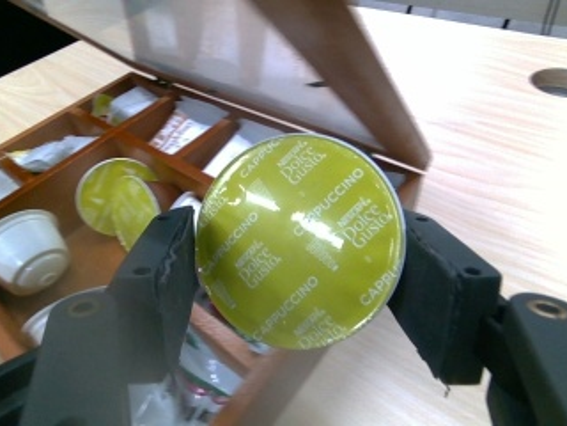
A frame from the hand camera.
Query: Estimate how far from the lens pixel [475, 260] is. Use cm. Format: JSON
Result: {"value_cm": 7.6}
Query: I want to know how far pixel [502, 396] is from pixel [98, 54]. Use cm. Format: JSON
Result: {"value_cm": 55.2}
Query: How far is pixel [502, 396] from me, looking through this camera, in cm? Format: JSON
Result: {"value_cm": 6.9}
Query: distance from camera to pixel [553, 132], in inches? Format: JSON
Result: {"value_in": 11.9}
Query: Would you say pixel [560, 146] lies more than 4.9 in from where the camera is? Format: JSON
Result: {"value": true}
